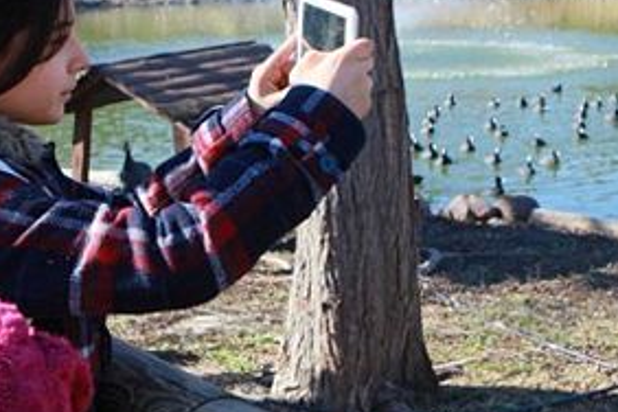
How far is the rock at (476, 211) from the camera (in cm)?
874.2
